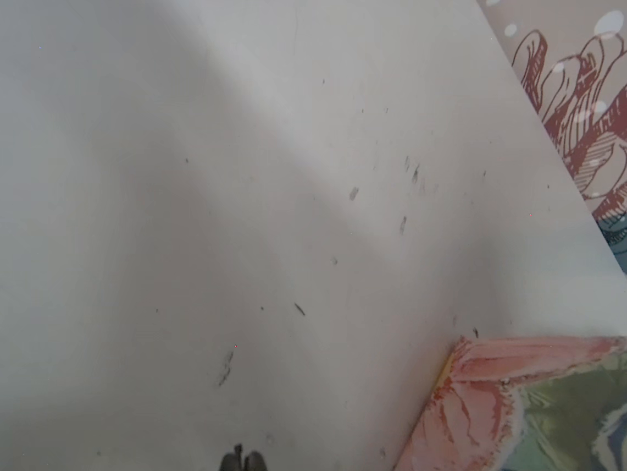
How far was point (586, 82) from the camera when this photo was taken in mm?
405

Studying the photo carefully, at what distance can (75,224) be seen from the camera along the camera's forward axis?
0.331 ft

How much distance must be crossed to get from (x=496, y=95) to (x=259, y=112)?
265 millimetres

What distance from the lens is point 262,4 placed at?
0.591 ft

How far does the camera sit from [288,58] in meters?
0.184

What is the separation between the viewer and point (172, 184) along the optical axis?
4.99 inches

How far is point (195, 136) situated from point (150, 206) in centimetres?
3.4

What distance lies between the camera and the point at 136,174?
11.8 cm

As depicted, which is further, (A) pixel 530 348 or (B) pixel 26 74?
(A) pixel 530 348

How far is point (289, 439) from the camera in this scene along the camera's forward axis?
138mm

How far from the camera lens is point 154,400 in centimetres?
10.6

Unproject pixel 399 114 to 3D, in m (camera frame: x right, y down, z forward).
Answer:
(0.049, -0.067, 0.243)

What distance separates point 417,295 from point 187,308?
136 mm

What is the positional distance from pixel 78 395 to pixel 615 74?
1.565ft

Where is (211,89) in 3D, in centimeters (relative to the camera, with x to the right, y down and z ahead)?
(-4.2, -5.5, 14.8)

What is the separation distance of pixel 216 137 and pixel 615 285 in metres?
0.496

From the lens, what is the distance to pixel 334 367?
162 mm

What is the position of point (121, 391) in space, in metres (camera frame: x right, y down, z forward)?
(-0.058, 0.044, 0.100)

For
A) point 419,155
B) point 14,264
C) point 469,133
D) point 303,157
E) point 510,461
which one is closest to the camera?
point 14,264

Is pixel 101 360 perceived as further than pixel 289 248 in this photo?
No

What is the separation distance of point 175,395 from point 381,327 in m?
0.110

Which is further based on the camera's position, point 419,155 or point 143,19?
point 419,155

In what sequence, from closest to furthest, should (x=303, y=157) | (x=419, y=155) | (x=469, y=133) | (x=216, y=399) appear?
(x=216, y=399)
(x=303, y=157)
(x=419, y=155)
(x=469, y=133)
